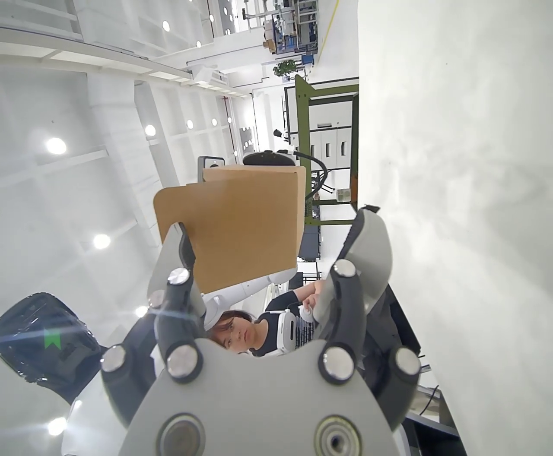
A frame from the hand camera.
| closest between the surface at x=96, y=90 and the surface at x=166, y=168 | surface at x=96, y=90 |
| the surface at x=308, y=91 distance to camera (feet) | 2.6 |
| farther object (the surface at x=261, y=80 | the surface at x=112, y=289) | surface at x=261, y=80 |
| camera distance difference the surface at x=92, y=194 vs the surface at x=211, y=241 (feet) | 9.3 |
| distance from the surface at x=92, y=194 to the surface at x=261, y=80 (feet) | 12.5 |
